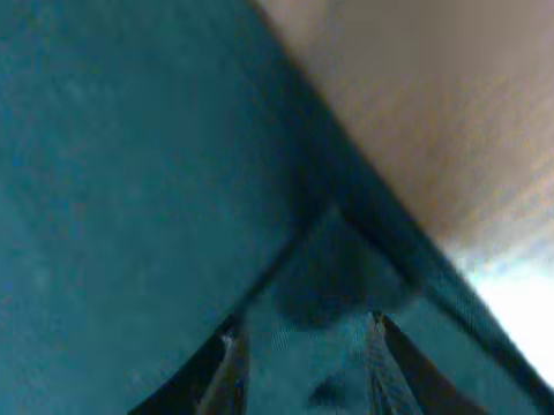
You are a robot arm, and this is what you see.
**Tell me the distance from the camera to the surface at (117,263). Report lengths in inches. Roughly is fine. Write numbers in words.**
seven inches

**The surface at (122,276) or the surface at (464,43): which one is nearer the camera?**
the surface at (464,43)

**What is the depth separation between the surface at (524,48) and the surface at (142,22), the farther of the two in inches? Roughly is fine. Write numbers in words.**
two inches

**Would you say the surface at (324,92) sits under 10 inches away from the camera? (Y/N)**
Y

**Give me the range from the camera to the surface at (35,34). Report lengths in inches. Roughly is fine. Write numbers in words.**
seven inches

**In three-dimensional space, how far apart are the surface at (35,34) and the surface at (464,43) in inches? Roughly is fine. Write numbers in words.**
seven inches

